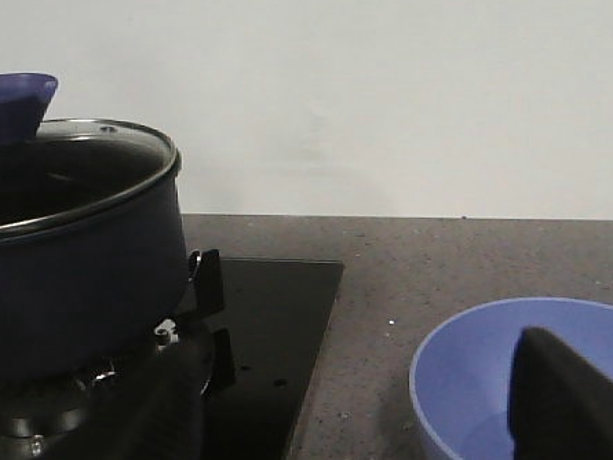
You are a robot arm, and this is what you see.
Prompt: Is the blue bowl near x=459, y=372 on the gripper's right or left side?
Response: right

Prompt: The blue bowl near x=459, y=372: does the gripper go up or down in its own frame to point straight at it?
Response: down

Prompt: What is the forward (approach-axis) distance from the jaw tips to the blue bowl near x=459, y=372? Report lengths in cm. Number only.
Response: 22.1

